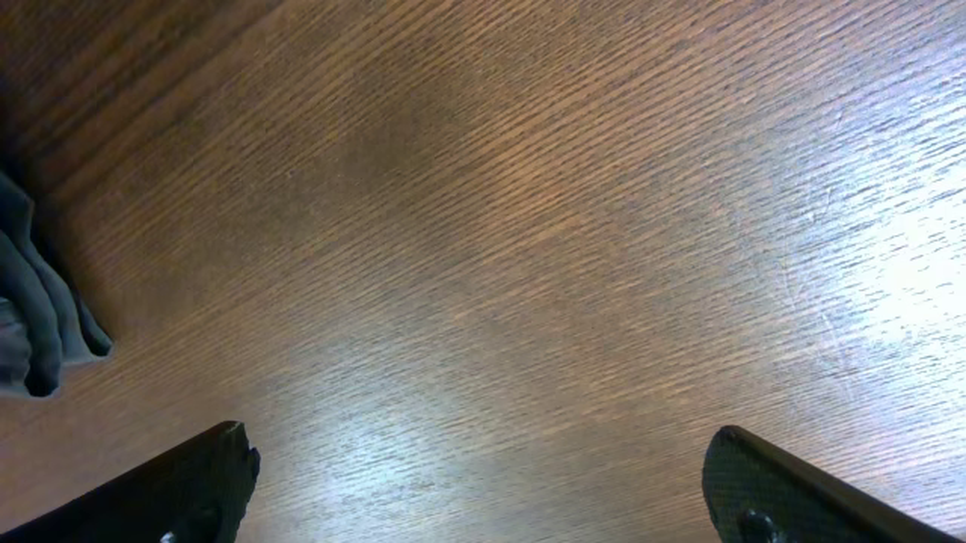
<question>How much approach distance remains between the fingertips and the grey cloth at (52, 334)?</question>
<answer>Measured along the approach axis, the fingertips are short of the grey cloth by 11.9 centimetres.</answer>
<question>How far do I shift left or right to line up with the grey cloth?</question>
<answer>To line the gripper up with the grey cloth, it needs to move 19.8 centimetres left.</answer>
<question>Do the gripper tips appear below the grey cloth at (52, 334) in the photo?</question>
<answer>Yes.</answer>
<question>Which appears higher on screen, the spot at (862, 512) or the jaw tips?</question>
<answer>In the picture, the jaw tips appear higher than the spot at (862, 512).</answer>
